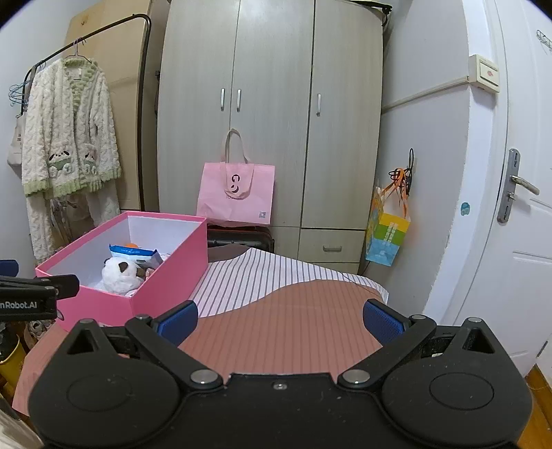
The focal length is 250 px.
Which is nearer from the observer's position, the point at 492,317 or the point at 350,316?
the point at 350,316

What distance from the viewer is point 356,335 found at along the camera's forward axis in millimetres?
379

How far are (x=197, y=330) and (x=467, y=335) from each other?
0.364m

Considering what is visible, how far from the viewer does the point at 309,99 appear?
1015 millimetres

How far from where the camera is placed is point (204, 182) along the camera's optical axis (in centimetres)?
104.8

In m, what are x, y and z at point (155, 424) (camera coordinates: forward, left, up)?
(0.037, 0.024, -0.035)

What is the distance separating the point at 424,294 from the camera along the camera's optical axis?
0.700 meters

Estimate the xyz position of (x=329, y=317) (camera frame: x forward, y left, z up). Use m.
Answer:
(0.419, -0.086, -0.123)

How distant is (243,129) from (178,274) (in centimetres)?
87.8

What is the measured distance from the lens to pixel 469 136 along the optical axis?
487 mm

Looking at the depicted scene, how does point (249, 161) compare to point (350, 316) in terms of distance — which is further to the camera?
point (249, 161)

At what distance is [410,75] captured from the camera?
775mm

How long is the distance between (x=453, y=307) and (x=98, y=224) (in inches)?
65.12

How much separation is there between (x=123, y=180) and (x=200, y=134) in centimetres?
54.3

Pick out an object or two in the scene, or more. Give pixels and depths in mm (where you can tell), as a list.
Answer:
- white door [511, 225]
- bed [293, 321]: 402 mm
- white panda plush [121, 273]: 368 mm
- pink tote bag [236, 193]: 1048 mm
- grey wardrobe [273, 104]: 1016 mm
- open pink box [166, 276]: 331 mm

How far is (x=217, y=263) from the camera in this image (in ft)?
1.836

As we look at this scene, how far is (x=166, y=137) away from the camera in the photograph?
1.041 m

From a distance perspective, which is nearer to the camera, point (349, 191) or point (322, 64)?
point (322, 64)
